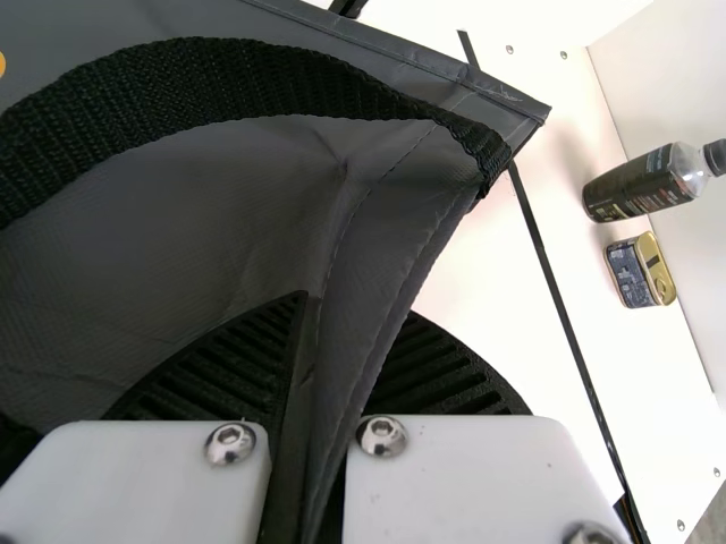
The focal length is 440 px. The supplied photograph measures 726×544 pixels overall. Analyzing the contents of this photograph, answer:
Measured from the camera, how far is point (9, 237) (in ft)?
0.643

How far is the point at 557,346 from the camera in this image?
1.666ft

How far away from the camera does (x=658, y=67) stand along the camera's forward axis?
25.69 inches

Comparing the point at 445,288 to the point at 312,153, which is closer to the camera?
the point at 312,153

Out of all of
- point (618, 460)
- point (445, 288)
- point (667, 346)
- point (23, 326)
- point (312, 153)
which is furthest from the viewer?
point (667, 346)

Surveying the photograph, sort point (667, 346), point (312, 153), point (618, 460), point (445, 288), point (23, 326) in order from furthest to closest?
point (667, 346), point (618, 460), point (445, 288), point (312, 153), point (23, 326)

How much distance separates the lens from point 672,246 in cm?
68.0

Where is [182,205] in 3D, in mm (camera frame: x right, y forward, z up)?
(-101, 247, 33)

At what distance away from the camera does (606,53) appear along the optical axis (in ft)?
2.313

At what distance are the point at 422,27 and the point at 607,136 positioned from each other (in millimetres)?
367

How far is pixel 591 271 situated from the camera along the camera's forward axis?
1.898ft

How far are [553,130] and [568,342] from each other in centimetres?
29.1

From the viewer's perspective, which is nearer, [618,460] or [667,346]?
[618,460]

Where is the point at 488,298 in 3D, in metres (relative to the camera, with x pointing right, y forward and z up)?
(0.132, 0.467, -0.035)

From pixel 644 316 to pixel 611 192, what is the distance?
0.628ft

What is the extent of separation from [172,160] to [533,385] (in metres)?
0.412

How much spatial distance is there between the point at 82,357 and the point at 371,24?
42.6cm

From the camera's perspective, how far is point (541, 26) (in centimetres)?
61.1

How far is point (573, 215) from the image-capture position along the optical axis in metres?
0.586

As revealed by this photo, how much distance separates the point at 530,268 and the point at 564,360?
0.374 ft

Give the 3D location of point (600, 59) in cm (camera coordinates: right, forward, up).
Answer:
(38.6, 71.3, 33.5)

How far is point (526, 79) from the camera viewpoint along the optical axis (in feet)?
1.982

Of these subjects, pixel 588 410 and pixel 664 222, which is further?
pixel 664 222
